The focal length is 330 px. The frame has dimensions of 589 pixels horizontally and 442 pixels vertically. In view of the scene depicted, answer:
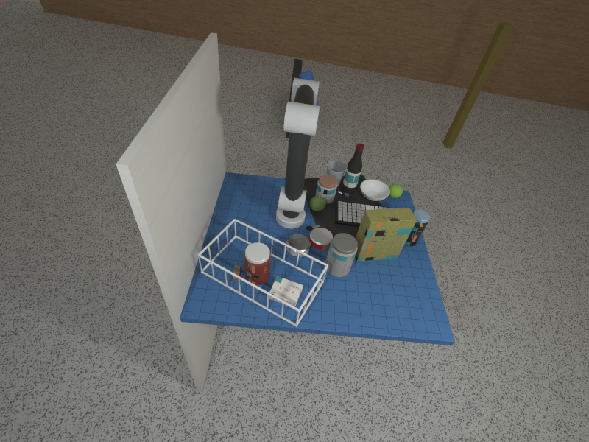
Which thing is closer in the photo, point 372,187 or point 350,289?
point 350,289

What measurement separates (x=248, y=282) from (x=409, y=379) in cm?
104.7

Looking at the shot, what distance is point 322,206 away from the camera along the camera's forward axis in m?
1.299

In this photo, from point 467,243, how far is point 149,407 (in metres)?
2.038

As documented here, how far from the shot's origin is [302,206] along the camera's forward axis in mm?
1185

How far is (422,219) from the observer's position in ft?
3.775

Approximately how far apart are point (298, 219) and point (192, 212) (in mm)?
412

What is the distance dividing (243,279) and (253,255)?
0.256ft

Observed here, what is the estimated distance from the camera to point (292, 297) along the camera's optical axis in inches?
39.99

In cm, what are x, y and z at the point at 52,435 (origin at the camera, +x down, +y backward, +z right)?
(82.3, -126.5, -93.0)

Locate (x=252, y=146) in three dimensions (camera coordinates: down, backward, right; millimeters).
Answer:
(-618, -2745, -347)

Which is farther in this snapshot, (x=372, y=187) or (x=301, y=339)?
(x=301, y=339)

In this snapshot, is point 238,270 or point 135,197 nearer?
point 135,197

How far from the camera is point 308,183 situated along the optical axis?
1.458 meters

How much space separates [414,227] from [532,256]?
1.521 m

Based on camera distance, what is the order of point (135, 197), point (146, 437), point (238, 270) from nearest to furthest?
point (135, 197) < point (238, 270) < point (146, 437)

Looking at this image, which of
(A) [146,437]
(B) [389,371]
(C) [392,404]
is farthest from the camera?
(B) [389,371]

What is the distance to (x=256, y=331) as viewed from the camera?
1631mm

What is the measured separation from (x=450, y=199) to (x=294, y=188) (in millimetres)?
1811

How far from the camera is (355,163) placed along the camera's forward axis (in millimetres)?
1318

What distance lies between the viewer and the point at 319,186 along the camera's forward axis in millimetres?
1325

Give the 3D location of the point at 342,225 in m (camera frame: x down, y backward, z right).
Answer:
(0.016, -1.296, 0.190)

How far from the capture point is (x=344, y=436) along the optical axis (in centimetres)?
135.2
